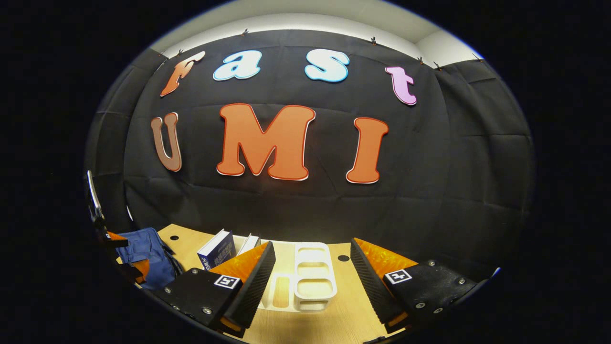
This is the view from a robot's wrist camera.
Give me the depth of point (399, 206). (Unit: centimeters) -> 63 cm
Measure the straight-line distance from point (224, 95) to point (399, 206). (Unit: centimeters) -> 95 cm
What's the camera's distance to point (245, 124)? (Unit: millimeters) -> 490 mm
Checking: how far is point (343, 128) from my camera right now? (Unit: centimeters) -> 53 cm
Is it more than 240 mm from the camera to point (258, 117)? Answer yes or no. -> yes
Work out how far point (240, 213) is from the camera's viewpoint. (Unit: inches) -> 24 in
